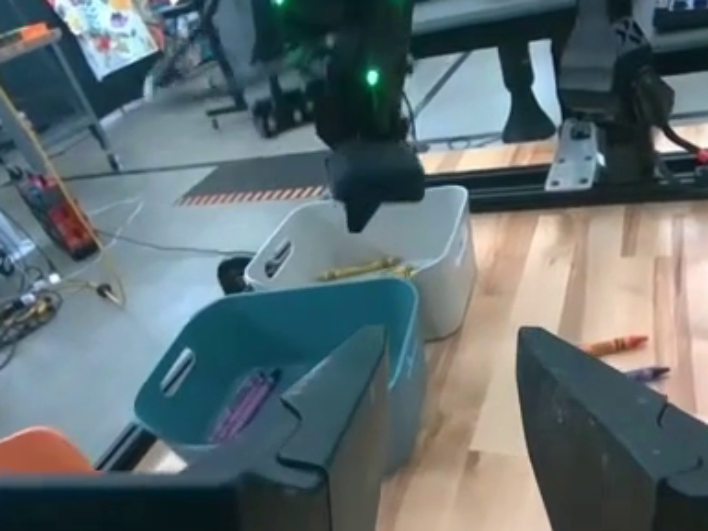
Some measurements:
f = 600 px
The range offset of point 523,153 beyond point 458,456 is 13.0 in.
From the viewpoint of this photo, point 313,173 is 125.8 in away.
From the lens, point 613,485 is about 2.6 in away.
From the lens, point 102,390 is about 85.5 in away.
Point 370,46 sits 15.0 in from the camera.
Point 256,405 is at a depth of 20.1 in.
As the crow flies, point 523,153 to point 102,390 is 74.5 in.
